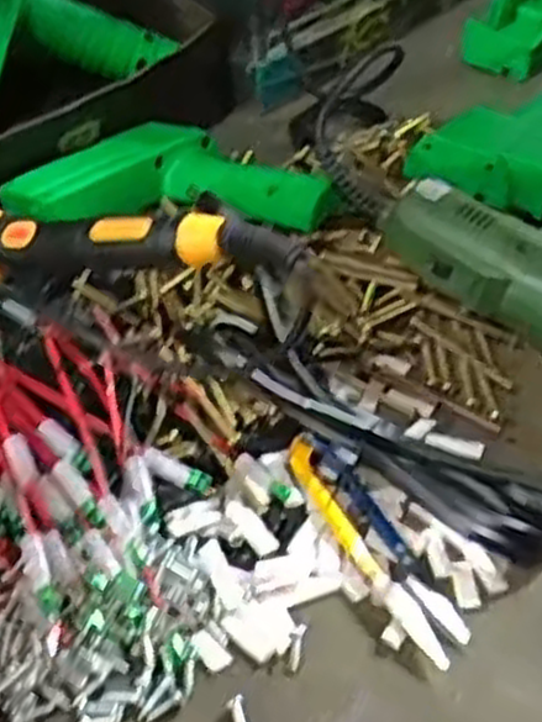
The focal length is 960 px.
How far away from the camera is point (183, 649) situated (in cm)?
31.8

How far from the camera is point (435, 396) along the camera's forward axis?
0.40 meters

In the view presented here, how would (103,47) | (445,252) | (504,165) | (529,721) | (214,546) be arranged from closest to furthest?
(529,721), (214,546), (445,252), (504,165), (103,47)

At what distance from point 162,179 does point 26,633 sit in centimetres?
24.8

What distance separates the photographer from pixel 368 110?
1.855 ft

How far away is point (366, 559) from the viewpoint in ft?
1.11

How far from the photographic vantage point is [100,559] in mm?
321

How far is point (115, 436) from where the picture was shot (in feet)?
1.17

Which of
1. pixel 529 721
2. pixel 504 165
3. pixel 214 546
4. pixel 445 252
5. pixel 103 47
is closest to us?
pixel 529 721

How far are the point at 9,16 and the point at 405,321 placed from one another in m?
0.26

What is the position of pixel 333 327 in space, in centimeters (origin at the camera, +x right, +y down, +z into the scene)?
(2.7, -1.4, 41.1)

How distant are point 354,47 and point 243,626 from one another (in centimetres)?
41.1

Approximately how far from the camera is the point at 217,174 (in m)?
0.47

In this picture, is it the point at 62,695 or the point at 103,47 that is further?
the point at 103,47

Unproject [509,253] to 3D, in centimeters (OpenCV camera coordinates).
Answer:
(9.7, -4.4, 39.9)

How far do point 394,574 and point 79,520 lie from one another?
111 mm

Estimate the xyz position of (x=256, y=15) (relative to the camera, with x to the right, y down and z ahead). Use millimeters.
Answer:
(-8, -192, 534)

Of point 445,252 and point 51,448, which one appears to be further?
point 445,252

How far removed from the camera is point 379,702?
0.31 m

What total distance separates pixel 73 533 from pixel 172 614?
0.141 ft

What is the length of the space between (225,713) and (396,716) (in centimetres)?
5.4

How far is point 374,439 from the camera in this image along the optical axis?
362mm

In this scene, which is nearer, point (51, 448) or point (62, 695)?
point (62, 695)
